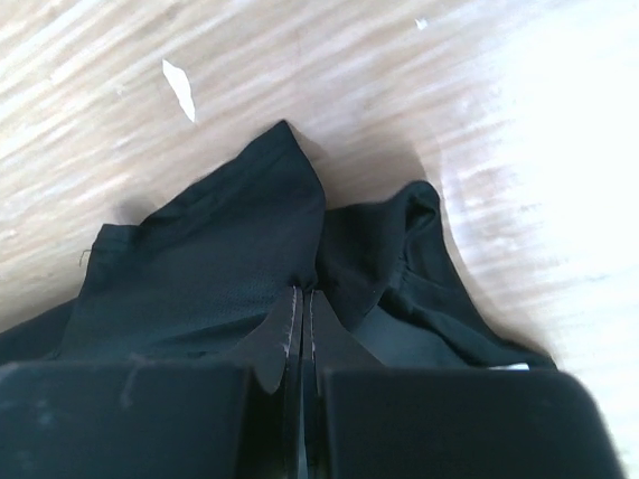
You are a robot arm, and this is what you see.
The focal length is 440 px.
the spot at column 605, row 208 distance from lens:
19.7 cm
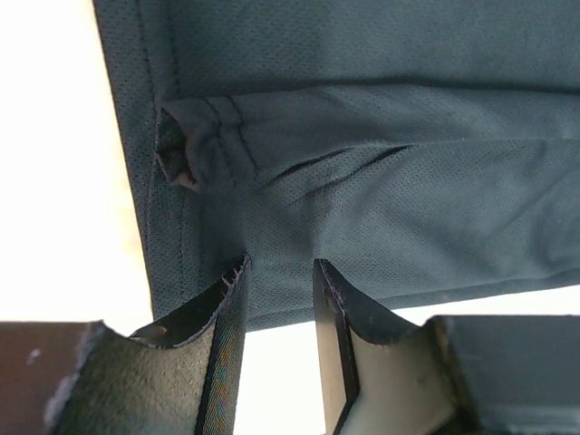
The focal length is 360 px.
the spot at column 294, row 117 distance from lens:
11.4 cm
